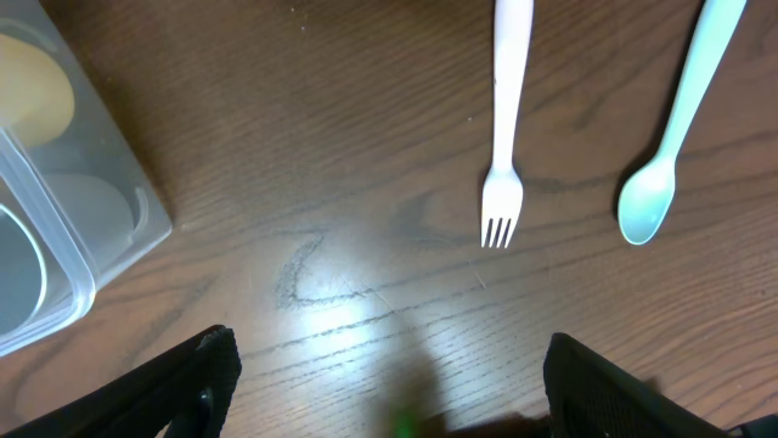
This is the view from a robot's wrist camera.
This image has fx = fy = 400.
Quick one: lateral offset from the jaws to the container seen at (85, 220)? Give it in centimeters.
left 14.3 centimeters

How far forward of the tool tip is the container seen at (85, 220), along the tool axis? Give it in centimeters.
about 9.6 centimeters

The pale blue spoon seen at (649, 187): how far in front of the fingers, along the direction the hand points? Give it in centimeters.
about 16.3 centimeters

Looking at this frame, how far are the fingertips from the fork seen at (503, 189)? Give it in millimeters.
about 178 millimeters

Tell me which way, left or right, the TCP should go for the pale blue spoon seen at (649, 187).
right

